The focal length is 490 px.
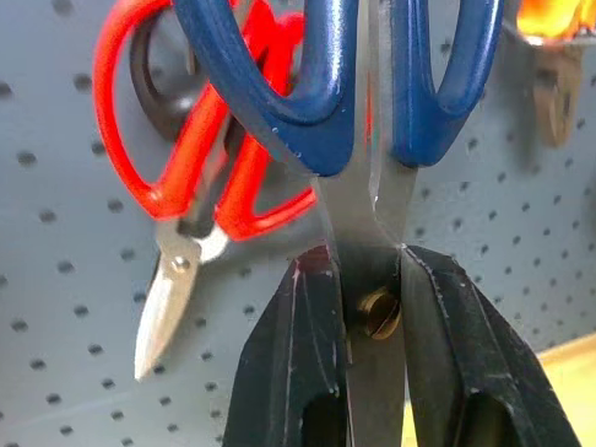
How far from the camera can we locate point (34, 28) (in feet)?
0.522

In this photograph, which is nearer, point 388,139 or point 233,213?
point 388,139

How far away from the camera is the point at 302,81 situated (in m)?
0.083

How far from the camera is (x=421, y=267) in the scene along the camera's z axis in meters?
0.090

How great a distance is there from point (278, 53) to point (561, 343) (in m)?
0.340

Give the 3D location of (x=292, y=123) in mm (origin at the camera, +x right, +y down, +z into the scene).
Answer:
(-1, -16, 75)

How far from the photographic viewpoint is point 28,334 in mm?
221

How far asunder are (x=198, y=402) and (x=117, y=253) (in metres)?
0.114

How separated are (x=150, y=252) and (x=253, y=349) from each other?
15.2 cm

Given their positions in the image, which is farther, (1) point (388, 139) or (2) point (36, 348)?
(2) point (36, 348)

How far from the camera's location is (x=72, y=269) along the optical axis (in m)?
0.209

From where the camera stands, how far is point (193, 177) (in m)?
0.168

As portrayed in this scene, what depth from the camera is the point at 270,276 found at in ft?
0.797

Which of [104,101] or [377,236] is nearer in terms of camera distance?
[377,236]

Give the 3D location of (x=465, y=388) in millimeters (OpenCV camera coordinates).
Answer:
(22, 22, 64)

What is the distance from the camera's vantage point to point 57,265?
20.5 centimetres

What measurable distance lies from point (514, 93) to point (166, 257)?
177 mm

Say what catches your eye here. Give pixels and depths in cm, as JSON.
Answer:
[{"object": "dark blue-handled scissors", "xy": [304, 129], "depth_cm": 7.8}]
